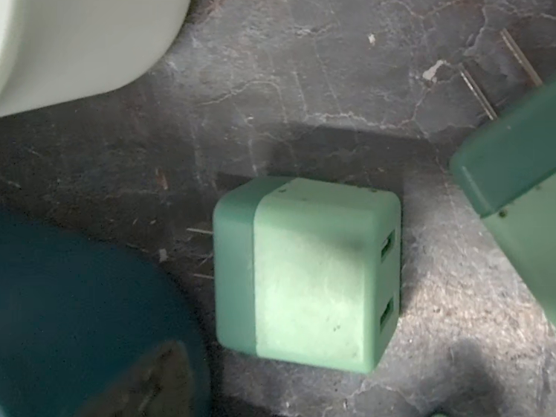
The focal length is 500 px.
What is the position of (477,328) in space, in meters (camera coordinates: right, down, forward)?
(0.057, 0.033, 0.142)

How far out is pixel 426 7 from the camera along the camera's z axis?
0.407ft

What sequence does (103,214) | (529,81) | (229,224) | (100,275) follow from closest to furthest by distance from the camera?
(529,81) < (229,224) < (100,275) < (103,214)

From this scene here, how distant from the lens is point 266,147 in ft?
0.535

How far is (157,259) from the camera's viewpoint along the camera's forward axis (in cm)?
19.9

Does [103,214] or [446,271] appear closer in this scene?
[446,271]

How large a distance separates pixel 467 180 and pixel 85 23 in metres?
0.093

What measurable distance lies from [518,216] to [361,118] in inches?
2.24

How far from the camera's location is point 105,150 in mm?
198

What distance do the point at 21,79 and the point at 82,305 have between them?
0.071 meters

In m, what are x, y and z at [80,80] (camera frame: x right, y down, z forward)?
(-0.048, -0.032, 0.144)

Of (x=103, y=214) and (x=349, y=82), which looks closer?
(x=349, y=82)

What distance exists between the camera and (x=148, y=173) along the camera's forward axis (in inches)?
7.51

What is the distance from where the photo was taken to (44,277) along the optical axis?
7.10 inches

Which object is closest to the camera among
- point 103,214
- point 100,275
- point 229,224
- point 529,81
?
point 529,81

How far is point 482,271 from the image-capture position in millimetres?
137

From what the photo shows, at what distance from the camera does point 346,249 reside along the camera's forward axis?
12.9 centimetres

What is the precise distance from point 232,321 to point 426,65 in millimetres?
83

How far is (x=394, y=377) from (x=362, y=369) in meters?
0.031

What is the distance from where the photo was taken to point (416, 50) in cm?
12.9

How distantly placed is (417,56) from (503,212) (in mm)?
49

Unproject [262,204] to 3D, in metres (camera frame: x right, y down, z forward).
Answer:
(-0.003, -0.002, 0.139)
